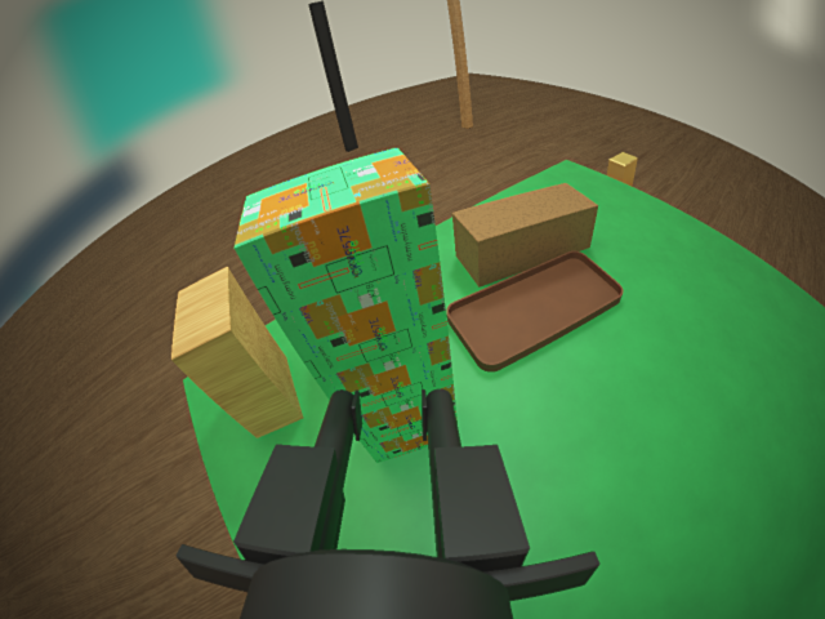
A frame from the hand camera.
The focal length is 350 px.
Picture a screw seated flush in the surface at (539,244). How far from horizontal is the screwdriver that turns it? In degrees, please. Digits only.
0
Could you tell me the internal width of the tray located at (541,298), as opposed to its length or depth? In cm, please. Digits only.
9.5
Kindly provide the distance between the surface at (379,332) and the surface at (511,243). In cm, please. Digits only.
27.5
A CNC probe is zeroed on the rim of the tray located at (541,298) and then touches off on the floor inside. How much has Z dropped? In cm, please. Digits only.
1.1
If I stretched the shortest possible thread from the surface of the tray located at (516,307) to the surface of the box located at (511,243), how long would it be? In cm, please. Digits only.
0.6
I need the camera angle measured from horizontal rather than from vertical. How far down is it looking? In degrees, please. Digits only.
46
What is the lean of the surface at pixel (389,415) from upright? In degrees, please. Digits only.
0
